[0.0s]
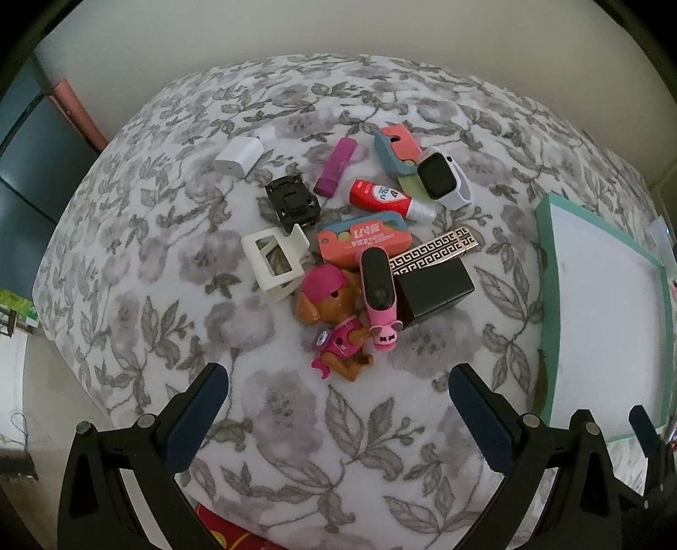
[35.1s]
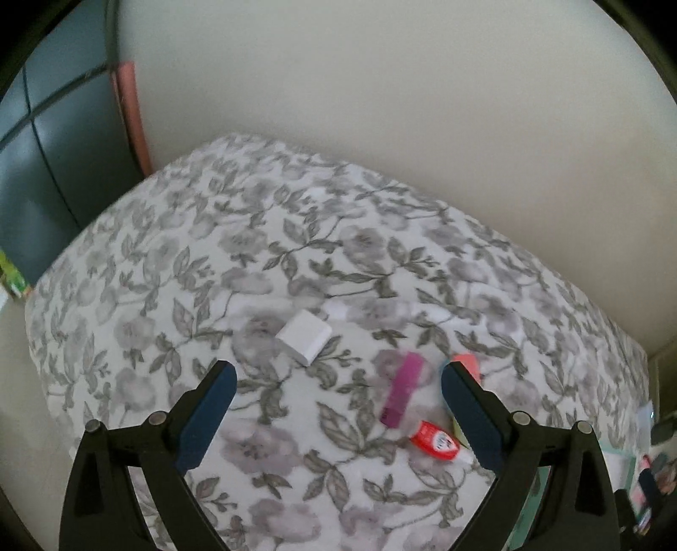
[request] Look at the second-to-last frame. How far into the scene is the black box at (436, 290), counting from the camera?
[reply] 6.0 in
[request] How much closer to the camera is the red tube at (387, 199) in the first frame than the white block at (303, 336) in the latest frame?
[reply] 1.6 in
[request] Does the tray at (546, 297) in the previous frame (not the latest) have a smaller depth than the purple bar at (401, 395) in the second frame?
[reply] Yep
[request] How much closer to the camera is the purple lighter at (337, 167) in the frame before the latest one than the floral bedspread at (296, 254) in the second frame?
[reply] 4.1 in
